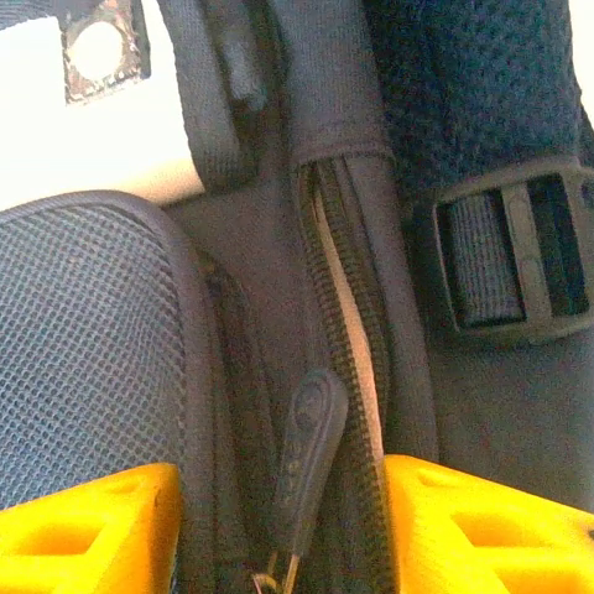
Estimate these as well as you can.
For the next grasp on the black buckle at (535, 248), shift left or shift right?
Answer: Right.
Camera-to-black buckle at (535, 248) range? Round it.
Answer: 9cm, roughly.
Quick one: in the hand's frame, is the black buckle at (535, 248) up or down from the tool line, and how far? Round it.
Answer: Shift 4cm up.
